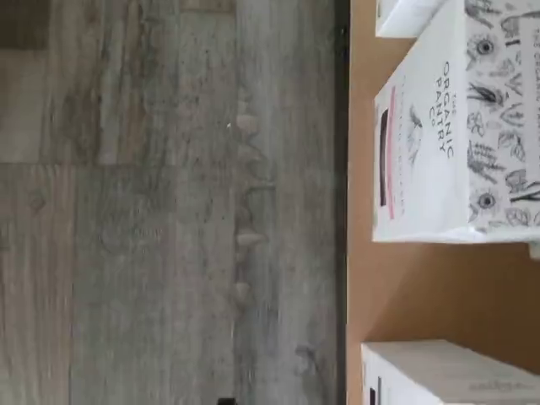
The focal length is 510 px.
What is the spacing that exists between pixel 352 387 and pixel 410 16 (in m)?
0.286

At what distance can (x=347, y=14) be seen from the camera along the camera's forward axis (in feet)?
1.620

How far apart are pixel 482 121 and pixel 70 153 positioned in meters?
0.367

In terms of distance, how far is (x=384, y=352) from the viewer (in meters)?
0.351

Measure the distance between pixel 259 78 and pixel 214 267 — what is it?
18.5 cm

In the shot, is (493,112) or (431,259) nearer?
(493,112)

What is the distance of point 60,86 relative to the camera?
0.472m

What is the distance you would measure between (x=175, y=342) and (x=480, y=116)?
33.3cm

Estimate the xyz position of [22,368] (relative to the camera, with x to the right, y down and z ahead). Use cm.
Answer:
(-22.3, 13.7, 44.8)

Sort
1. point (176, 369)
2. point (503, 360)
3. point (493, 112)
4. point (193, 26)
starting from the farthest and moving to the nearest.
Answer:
point (193, 26) > point (176, 369) > point (503, 360) > point (493, 112)

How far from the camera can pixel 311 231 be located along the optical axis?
18.77 inches

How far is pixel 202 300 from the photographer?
1.519ft

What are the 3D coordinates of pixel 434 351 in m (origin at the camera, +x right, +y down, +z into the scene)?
(0.106, 0.093, 0.343)

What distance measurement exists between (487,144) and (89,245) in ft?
1.166

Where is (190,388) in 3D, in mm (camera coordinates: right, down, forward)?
(-78, 157, 456)

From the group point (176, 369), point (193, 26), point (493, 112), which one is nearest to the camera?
point (493, 112)

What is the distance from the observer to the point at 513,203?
22.4cm

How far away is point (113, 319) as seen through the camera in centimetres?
45.6

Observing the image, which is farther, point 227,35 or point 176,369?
point 227,35

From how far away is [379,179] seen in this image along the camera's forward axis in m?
0.385

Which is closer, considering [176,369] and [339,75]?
[176,369]

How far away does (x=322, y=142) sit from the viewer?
19.11 inches

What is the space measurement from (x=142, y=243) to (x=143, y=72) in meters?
0.160
